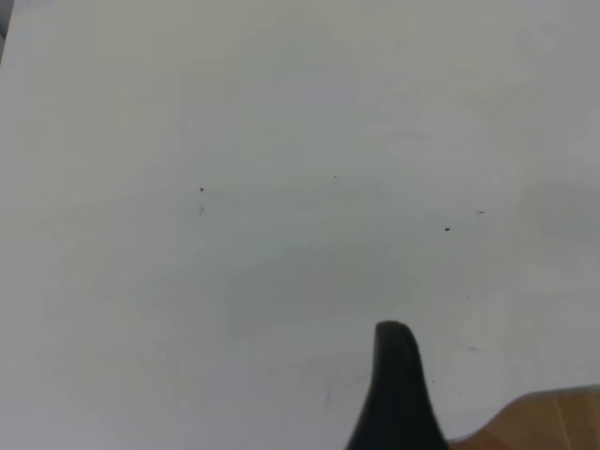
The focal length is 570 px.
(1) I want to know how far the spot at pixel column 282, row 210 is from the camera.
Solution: About 0.496 meters.
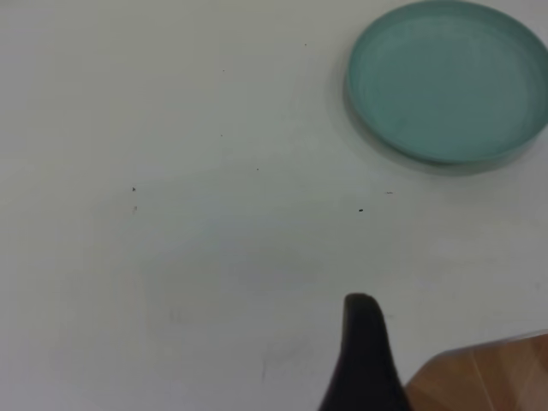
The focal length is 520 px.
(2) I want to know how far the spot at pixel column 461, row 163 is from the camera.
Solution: About 0.487 meters.
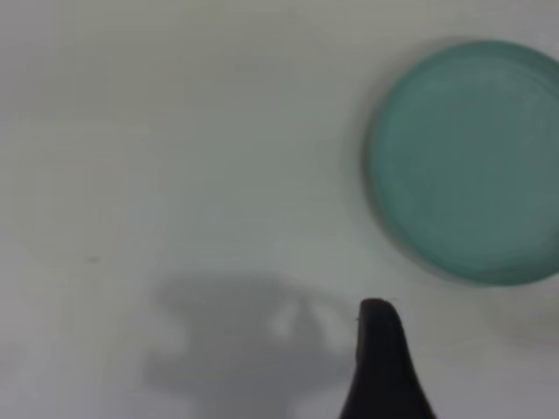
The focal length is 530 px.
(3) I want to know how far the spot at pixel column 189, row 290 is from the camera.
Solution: About 0.427 meters.
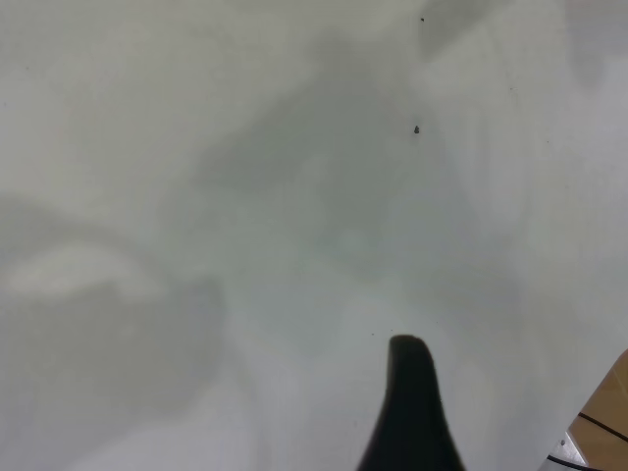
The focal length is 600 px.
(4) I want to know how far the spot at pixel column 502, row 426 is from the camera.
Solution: About 0.395 meters.
